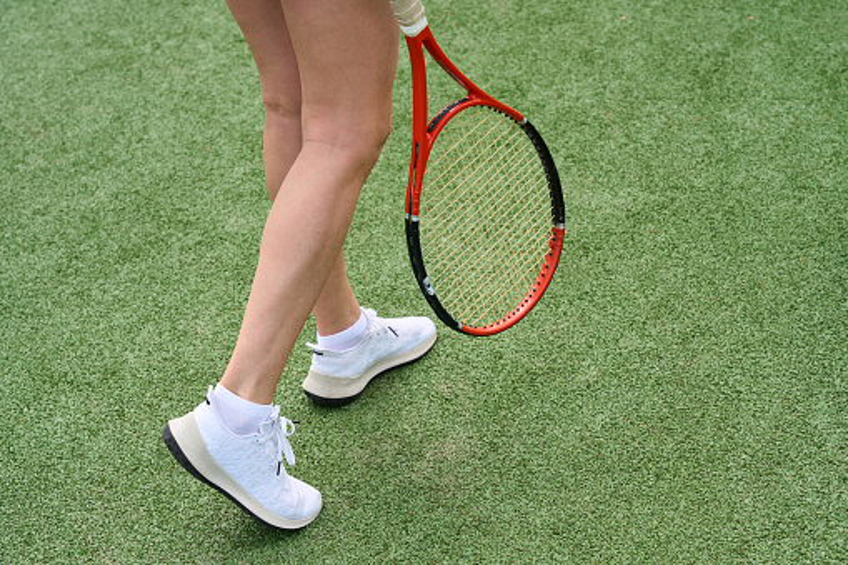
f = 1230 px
How long do you think the white sneaker near 245,464 is?
Answer: 26 cm
How long do you think the shoe sole near 217,475 is?
Answer: 25 cm
Looking at the racket frame near 419,170, how wide is it?
Answer: 22 cm
please estimate depth for the racket frame near 419,170
Answer: 185 cm
What depth does the camera see the shoe sole near 217,475 at?
Answer: 188 cm
What is the distance between the white sneaker near 245,464 and the white sock near 240,412, measured point to point?
Answer: 9 cm
The white sneaker near 245,464 — depth?
Answer: 188 cm
Give me the range from the camera to the white sock near 240,412.
Answer: 183 cm
